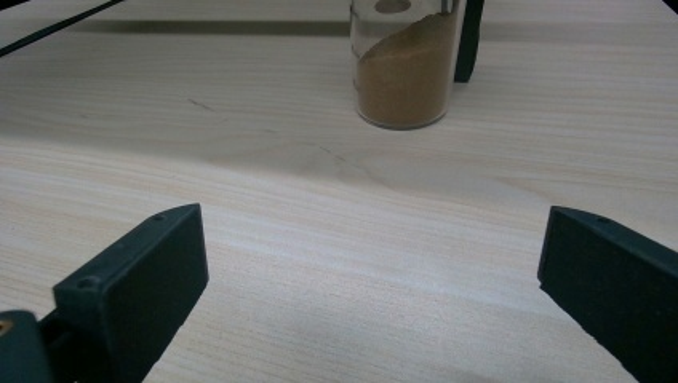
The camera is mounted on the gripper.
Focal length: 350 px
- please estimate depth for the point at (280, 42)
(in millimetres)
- Roughly 407mm from the viewpoint.
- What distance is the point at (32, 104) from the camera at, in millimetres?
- Its depth is about 341mm.
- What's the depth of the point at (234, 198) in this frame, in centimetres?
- I'd estimate 22.9cm.
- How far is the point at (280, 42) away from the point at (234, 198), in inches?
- Somewhere around 10.0in.
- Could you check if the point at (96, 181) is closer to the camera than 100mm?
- No
